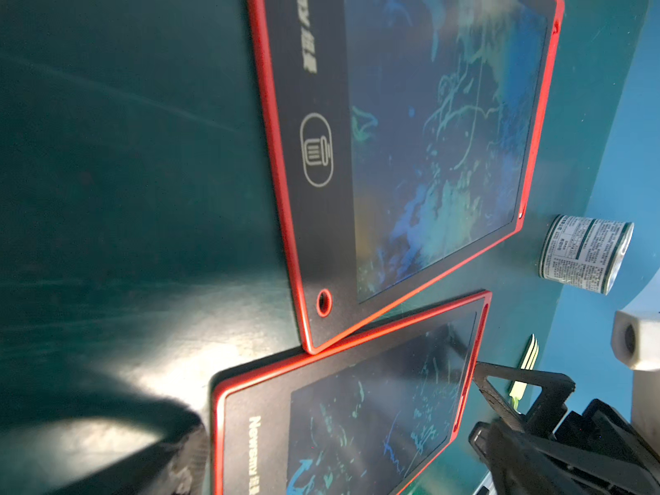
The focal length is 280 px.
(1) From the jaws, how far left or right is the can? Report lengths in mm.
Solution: right by 238
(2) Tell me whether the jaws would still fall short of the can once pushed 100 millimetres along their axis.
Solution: Yes.
